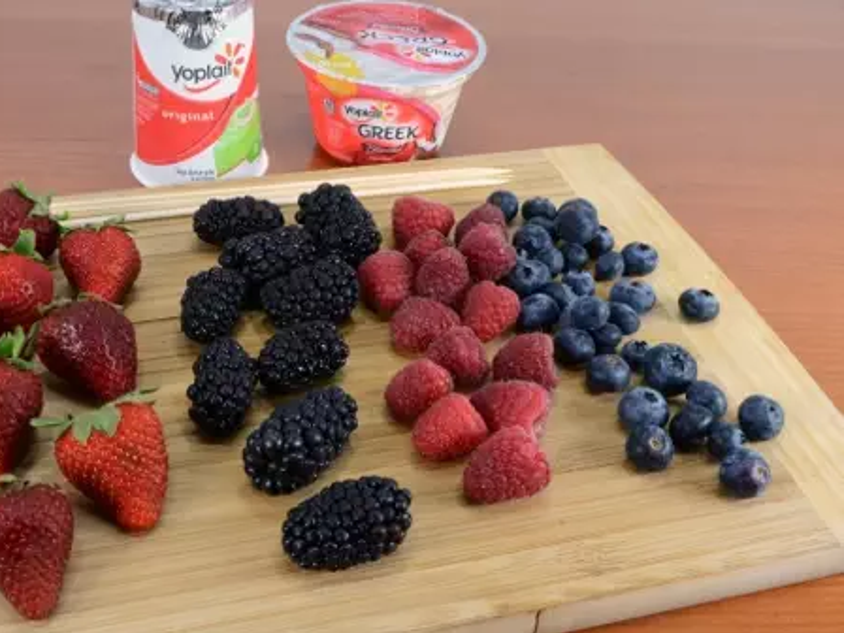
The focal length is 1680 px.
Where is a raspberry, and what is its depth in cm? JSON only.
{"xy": [505, 468], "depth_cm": 44.9}
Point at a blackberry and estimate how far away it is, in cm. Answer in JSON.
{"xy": [347, 524], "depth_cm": 42.7}
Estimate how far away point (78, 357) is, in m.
0.475
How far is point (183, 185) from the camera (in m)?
0.580
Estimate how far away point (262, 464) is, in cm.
44.9
